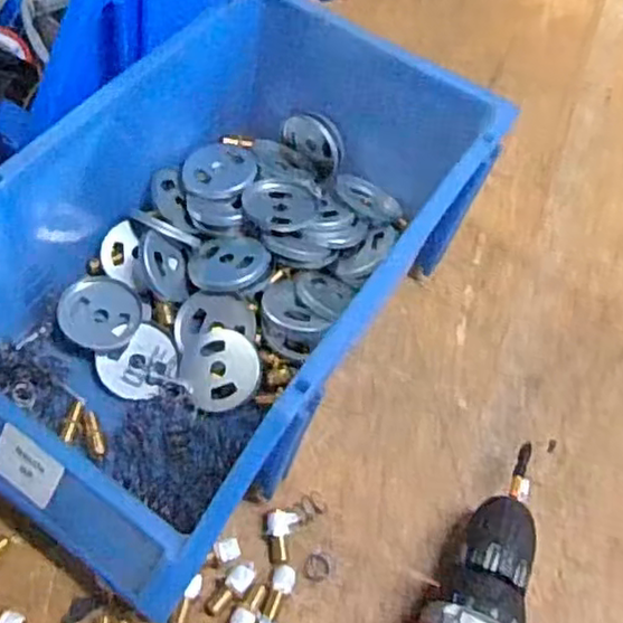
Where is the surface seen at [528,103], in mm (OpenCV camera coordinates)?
(190, -184, 677)

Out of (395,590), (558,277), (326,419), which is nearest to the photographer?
(395,590)

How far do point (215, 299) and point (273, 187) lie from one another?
94 millimetres

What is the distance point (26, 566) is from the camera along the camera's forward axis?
37.7 cm

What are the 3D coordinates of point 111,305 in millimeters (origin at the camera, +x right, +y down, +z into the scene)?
(-126, -4, 452)

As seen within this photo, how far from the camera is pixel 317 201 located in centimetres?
51.0

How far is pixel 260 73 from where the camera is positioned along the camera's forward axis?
52.4 cm

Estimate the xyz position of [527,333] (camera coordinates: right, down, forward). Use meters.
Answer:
(0.148, 0.015, 0.533)

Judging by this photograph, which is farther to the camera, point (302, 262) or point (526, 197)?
point (526, 197)

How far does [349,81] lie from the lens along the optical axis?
49.5 centimetres

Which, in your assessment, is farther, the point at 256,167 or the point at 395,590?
the point at 256,167

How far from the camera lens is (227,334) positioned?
1.467 feet

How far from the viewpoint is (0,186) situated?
35.7cm

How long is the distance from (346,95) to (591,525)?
0.311m

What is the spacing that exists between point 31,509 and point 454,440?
25.7cm

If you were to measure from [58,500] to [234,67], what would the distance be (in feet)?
1.018

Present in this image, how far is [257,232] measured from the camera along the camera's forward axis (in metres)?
0.494

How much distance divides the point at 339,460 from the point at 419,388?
0.078 metres

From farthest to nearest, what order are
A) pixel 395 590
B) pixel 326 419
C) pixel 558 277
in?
pixel 558 277, pixel 326 419, pixel 395 590

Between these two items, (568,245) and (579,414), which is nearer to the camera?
(579,414)

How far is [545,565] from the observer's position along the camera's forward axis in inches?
17.40

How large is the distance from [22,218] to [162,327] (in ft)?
0.372

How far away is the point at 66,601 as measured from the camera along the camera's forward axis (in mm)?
376
